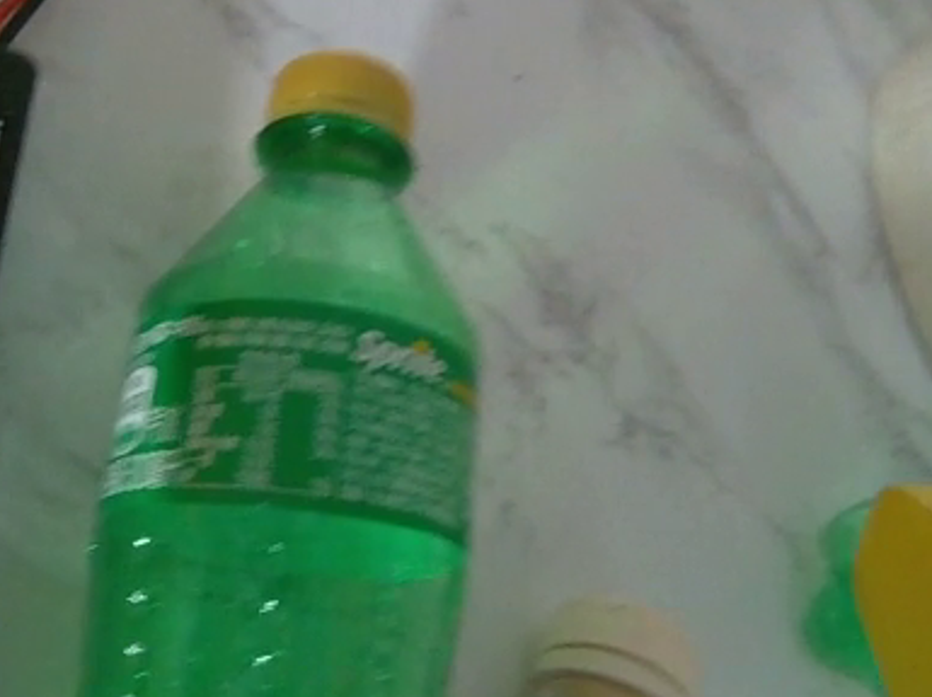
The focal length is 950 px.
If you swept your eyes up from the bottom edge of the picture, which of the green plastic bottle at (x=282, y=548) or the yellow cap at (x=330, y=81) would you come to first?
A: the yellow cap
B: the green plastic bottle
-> B
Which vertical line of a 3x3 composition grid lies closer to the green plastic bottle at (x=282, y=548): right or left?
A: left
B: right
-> A
